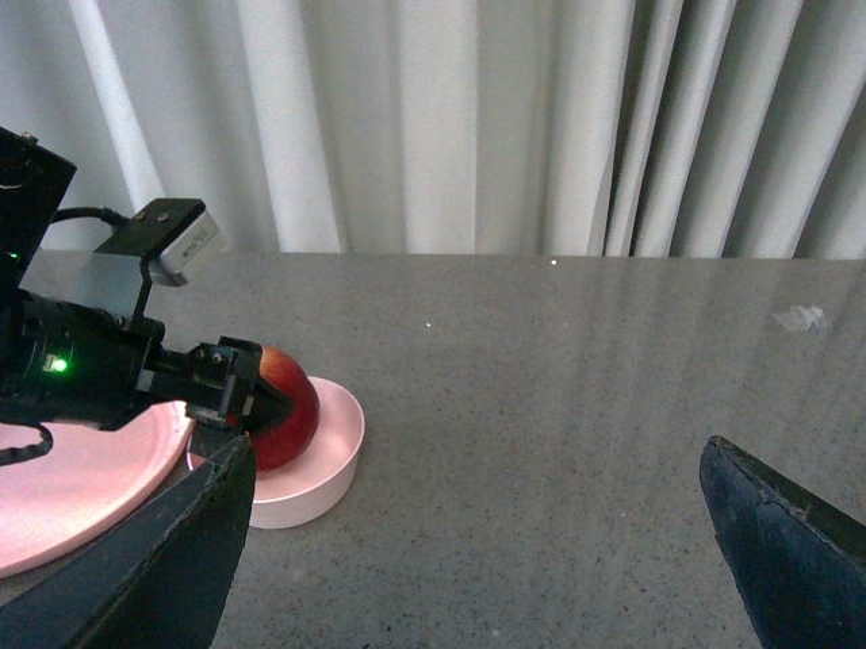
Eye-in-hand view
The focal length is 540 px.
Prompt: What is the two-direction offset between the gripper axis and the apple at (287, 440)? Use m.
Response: Go 0.106 metres left and 0.175 metres down.

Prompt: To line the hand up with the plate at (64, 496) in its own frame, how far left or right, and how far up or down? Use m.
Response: The gripper should go 0.270 metres left and 0.222 metres down.

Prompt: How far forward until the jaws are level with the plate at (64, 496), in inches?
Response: About 7.5 inches, forward only.

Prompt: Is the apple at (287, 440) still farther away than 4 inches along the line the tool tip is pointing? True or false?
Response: true

